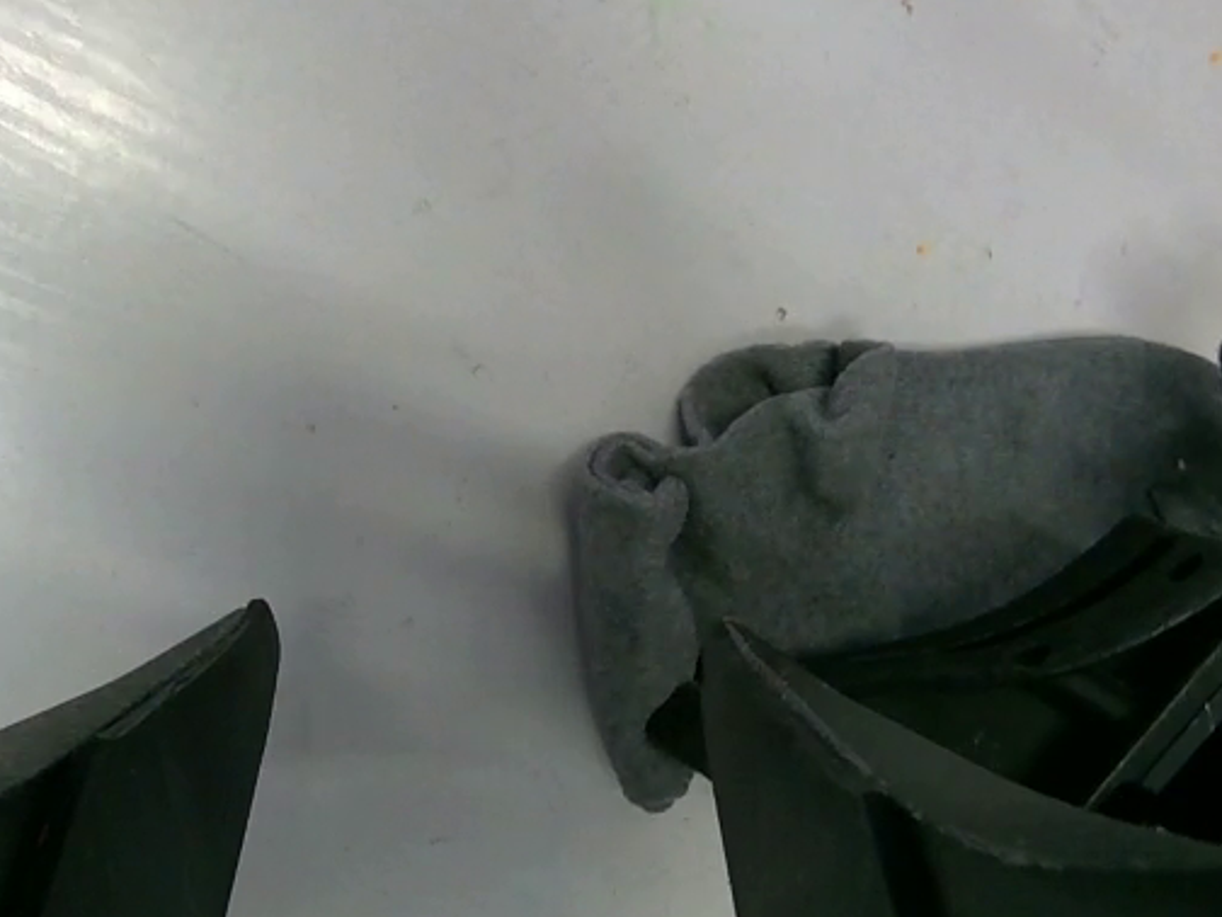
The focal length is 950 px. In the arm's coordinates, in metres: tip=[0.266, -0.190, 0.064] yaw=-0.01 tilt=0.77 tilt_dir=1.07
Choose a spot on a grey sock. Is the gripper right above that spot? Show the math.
Grey sock: at (854, 493)
Where the gripper would land: (389, 554)
Gap right in the image ~ 0.110 m
Gap up in the image ~ 0.009 m
Image right, in the arm's axes = (cos(yaw), sin(yaw)) = (cos(-0.01), sin(-0.01)) = (1.000, -0.010)
Image up, in the arm's axes = (-sin(yaw), cos(yaw)) = (0.010, 1.000)
Move = gap right * image right + gap up * image up = 0.110 * (1.000, -0.010) + 0.009 * (0.010, 1.000) = (0.110, 0.008) m
Target = tip + move = (0.266, -0.190) + (0.110, 0.008) = (0.376, -0.182) m
Distance to move = sqrt(0.110**2 + 0.008**2) = 0.110 m
Lined up (within 0.02 m)? 0.110 >= 0.02, so no
